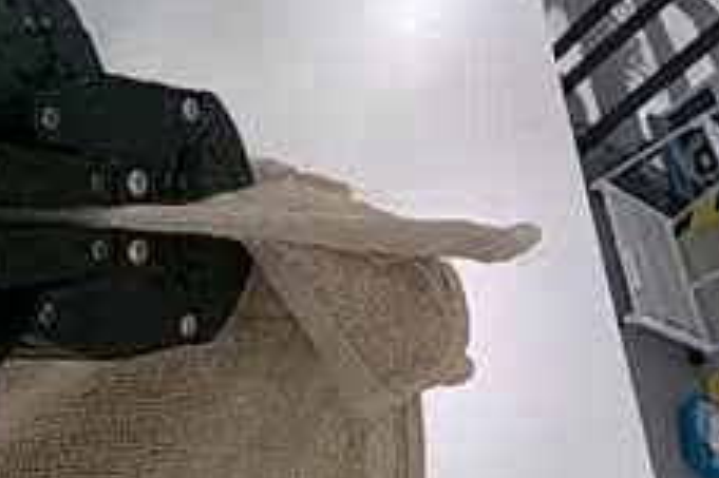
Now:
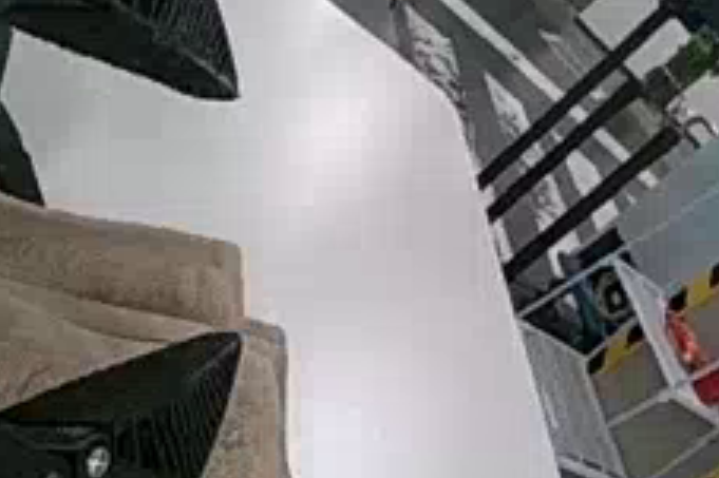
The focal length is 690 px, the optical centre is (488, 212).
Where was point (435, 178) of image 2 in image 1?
[506, 46]
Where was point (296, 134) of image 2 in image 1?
[361, 6]
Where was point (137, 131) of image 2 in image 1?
[202, 12]
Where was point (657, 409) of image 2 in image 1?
out of view
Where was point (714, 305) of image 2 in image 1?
out of view
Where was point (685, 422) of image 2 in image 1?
out of view
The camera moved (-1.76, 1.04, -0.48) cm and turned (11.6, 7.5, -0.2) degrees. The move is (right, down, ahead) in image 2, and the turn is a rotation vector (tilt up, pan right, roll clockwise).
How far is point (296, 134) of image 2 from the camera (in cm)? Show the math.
Match in image 1: (361, 6)
Lens distortion: small
Without the rotation = (361, 6) rotated by (-11.6, -7.5, 0.2) degrees = (272, 147)
Disparity in x = 272 - 296 = -24 px
Pixels from centre = 272 - 488 = -216 px
Depth = (focal length * move right - pixels from centre * move ahead) / disparity = (690 * (-1.76) - (-216) * (-0.48)) / (-24) = (-1214.4 - 103.68) / (-24) = -1318.08 / (-24) = 54.9 cm
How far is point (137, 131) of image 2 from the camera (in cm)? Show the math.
Match in image 1: (202, 12)
Lens distortion: small
Without the rotation = (202, 12) rotated by (-11.6, -7.5, 0.2) degrees = (103, 148)
Disparity in x = 103 - 137 = -34 px
Pixels from centre = 103 - 488 = -385 px
Depth = (focal length * move right - pixels from centre * move ahead) / disparity = (690 * (-1.76) - (-385) * (-0.48)) / (-34) = (-1214.4 - 184.8) / (-34) = -1399.2 / (-34) = 41.2 cm
